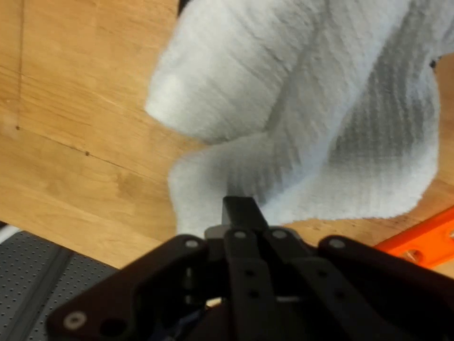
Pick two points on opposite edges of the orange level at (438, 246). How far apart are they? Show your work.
True size ≈ 4.5 cm
Opposite edges: (426, 220), (446, 261)
Apparent size = √((446 - 426)² + (261 - 220)²) = 46 px
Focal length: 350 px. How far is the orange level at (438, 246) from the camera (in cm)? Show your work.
Depth = focal length × true size / apparent size = 350 × 4.5 / 46 = 34.2 cm
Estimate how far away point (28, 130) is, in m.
0.397
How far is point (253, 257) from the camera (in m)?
0.107
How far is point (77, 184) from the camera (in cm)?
41.7
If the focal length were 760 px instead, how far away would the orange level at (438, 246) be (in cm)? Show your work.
Depth = focal length × true size / apparent size = 760 × 4.5 / 46 = 74.3 cm
